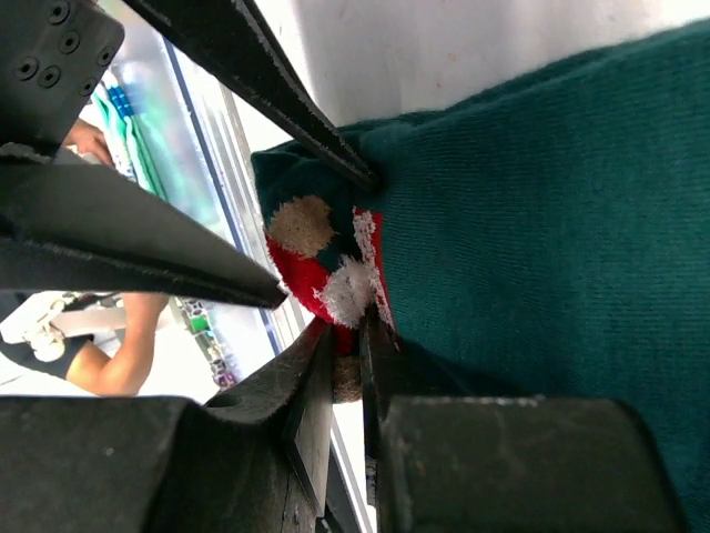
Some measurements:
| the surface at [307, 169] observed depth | 121 mm |
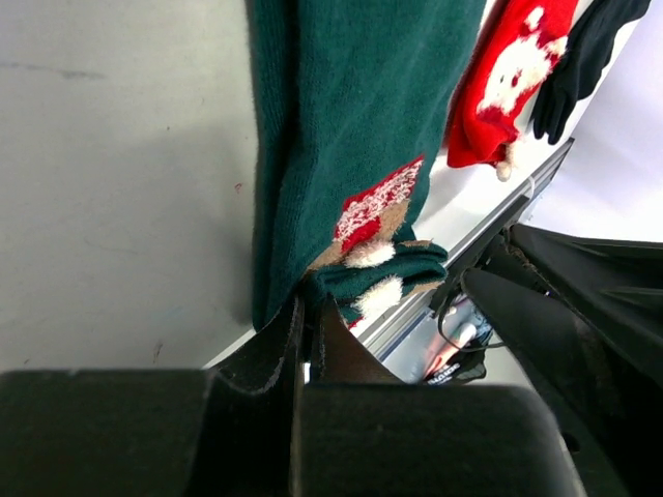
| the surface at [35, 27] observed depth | 51 mm |
